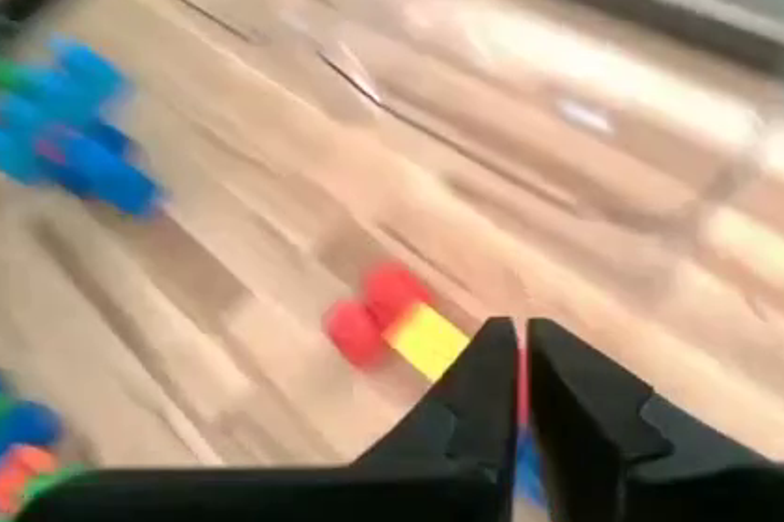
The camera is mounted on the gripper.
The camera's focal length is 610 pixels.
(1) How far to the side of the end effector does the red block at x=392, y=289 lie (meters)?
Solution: left: 0.057 m
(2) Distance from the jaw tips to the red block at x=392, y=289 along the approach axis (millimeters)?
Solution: 237 mm
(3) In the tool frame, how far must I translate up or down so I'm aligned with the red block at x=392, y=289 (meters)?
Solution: down: 0.102 m
